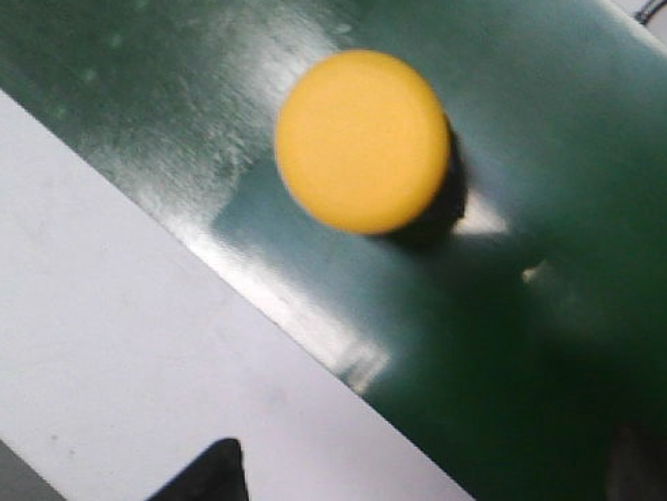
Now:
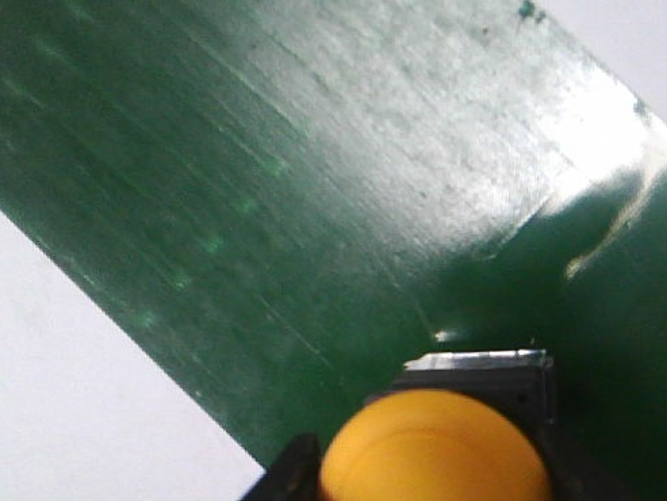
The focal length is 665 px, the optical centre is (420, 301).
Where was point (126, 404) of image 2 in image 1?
[130, 309]
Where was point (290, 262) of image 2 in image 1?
hidden
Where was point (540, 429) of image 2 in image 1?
on the gripper
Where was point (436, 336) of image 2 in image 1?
hidden
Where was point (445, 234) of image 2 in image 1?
hidden
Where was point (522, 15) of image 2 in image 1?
out of view
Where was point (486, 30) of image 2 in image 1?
out of view
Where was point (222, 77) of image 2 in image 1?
out of view
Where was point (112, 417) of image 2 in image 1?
[117, 322]
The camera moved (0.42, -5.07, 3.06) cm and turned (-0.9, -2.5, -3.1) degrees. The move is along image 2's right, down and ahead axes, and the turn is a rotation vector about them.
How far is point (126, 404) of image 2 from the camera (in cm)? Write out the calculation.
Match in image 1: (130, 309)
Lens distortion: small
With the camera's turn undone = (130, 309) rotated by (0.9, 2.5, 3.1) degrees = (164, 284)
Parallax in y = 284 - 404 = -120 px
Pixels from centre = 284 - 301 = -17 px
Depth = (focal length * move down - pixels from centre * move ahead) / parallax = (665 * (-5.07) - (-17) * 3.06) / (-120) = (-3371.55 - (-52.02)) / (-120) = -3319.53 / (-120) = 27.7 cm
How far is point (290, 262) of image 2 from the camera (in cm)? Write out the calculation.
Match in image 1: hidden, so can't triangulate
Estimated depth ≈ 19.4 cm
